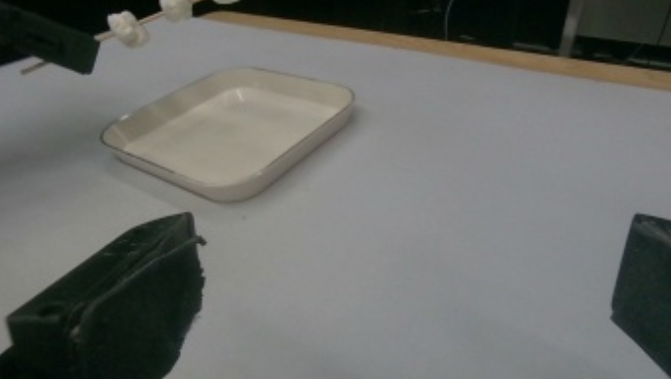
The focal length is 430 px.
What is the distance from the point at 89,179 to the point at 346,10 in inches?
57.14

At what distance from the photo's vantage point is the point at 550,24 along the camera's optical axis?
154.3cm

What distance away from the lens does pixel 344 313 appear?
194mm

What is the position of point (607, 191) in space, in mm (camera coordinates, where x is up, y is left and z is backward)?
(-1, -160, -240)

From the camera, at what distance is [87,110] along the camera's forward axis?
402 millimetres

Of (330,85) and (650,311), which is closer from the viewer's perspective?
(650,311)

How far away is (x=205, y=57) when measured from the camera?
49.1 cm

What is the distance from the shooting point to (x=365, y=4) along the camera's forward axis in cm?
157.2

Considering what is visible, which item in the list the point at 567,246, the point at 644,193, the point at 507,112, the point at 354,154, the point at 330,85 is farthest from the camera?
the point at 330,85

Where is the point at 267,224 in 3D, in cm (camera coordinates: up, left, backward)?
(-2.1, 3.9, -24.9)

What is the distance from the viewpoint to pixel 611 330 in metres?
0.170

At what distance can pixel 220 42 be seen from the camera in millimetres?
530

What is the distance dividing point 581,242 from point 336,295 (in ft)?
0.423

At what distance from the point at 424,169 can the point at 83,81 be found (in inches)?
15.13

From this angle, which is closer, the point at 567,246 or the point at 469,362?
the point at 469,362

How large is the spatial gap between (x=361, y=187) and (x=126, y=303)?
0.210 m

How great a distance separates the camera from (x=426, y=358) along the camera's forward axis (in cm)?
17.1

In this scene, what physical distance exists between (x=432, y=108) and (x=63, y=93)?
36.3cm

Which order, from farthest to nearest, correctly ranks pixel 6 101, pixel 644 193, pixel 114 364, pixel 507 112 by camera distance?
pixel 6 101 > pixel 507 112 > pixel 644 193 > pixel 114 364

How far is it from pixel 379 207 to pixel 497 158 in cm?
9.1

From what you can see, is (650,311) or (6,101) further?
(6,101)

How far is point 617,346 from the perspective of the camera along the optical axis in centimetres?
16.4

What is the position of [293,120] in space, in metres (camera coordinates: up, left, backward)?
(0.054, 0.033, -0.344)
